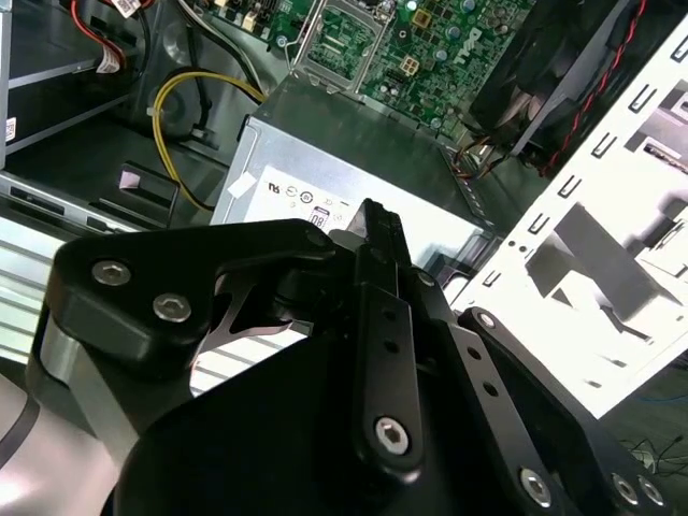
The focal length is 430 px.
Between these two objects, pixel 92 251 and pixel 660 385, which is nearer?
pixel 92 251

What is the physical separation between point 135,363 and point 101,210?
182 mm

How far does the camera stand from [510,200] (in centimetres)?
26.1

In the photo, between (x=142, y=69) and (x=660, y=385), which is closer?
(x=142, y=69)

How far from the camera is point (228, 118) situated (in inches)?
13.77

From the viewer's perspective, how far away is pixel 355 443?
0.060 meters

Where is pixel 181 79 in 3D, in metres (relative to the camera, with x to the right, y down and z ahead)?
(-0.105, -0.115, 0.274)

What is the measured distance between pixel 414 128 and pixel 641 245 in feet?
0.803

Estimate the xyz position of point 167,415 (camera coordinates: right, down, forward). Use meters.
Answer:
(-0.026, 0.024, 0.063)

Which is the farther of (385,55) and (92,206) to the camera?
(385,55)

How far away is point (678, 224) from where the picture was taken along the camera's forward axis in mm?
373

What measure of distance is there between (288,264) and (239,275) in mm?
15

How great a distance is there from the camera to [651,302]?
0.262 meters

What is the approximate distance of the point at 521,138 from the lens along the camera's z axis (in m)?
0.198

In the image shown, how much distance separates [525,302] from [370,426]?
0.430m

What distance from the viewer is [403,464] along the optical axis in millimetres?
60

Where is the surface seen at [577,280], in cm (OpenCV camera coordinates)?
(23.4, 2.4, 42.2)

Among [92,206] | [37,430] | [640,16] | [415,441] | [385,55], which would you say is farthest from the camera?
[37,430]

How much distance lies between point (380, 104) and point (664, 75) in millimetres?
200

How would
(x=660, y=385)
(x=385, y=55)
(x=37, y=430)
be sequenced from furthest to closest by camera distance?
(x=660, y=385) > (x=37, y=430) > (x=385, y=55)

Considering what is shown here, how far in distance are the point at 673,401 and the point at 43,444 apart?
2142mm

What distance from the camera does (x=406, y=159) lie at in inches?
10.49

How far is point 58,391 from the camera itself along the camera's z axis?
0.263 ft
